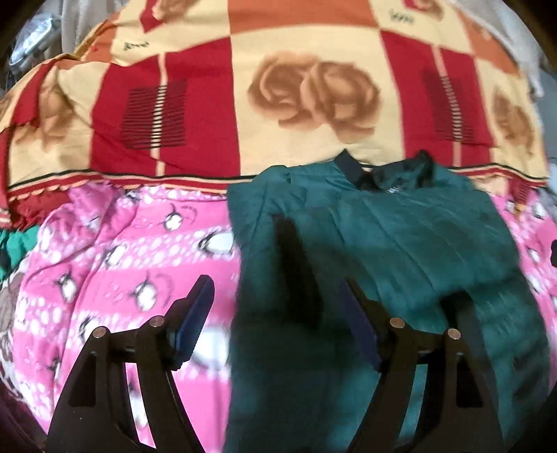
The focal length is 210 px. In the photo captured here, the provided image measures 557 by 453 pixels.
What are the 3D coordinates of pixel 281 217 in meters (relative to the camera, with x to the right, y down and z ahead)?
(0.005, -0.011, 0.229)

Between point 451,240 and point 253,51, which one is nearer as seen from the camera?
point 451,240

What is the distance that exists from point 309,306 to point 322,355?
4.4 centimetres

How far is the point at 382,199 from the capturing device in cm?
24.9

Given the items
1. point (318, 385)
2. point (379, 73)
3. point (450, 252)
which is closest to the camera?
point (318, 385)

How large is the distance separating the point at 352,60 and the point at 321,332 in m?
0.39

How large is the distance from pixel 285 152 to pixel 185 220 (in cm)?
19.3

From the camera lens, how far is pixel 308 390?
127 millimetres

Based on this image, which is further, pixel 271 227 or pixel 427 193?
pixel 427 193

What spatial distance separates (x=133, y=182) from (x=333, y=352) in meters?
0.38

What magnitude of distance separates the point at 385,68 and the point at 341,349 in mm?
413

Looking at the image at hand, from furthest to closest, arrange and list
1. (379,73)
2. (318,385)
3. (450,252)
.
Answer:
(379,73)
(450,252)
(318,385)

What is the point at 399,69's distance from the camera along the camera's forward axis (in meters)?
0.26

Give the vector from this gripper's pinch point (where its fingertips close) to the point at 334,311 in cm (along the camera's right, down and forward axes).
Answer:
(4.8, 3.3, 3.1)

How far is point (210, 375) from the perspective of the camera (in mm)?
154

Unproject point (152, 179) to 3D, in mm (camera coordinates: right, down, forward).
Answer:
(-212, -84, 318)

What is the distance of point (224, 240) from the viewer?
28.2 centimetres

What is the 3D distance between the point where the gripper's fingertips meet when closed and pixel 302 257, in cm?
7.0

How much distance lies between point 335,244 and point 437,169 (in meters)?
0.26

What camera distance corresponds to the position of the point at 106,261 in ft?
0.89

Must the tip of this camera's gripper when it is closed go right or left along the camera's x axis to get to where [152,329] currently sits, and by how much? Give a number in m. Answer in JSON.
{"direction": "left", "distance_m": 0.047}

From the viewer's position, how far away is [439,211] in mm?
232

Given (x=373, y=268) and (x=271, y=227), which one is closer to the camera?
(x=373, y=268)

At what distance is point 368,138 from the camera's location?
297 millimetres

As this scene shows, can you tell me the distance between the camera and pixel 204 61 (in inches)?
10.92

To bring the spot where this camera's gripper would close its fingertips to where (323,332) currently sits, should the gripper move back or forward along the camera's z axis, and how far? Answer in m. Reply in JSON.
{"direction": "forward", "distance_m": 0.028}

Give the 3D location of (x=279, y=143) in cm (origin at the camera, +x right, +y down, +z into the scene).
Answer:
(0.4, -13.2, 31.3)
